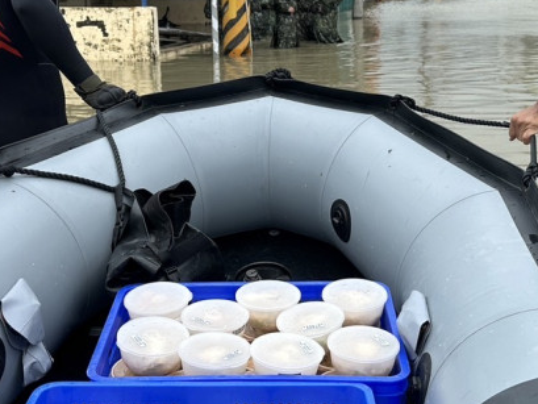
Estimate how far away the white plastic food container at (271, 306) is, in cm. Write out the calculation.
Edges: (235, 298), (301, 298)
Physical size ≈ 18.9 cm
Apparent size = 301 − 235 = 66 px
Focal length ≈ 900 px
Depth = focal length × physical size ÷ apparent size = 900 × 18.9 ÷ 66 = 257.7 cm
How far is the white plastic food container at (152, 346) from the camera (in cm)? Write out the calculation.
Edges: (116, 335), (189, 335)
Physical size ≈ 18.5 cm
Apparent size = 189 − 116 = 73 px
Depth = focal length × physical size ÷ apparent size = 900 × 18.5 ÷ 73 = 228.1 cm
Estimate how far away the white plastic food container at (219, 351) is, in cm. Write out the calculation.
Edges: (179, 354), (250, 354)
Physical size ≈ 17.8 cm
Apparent size = 250 − 179 = 71 px
Depth = focal length × physical size ÷ apparent size = 900 × 17.8 ÷ 71 = 225.6 cm
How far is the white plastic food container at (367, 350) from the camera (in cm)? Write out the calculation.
Edges: (327, 349), (400, 349)
Physical size ≈ 18.4 cm
Apparent size = 400 − 327 = 73 px
Depth = focal length × physical size ÷ apparent size = 900 × 18.4 ÷ 73 = 226.8 cm
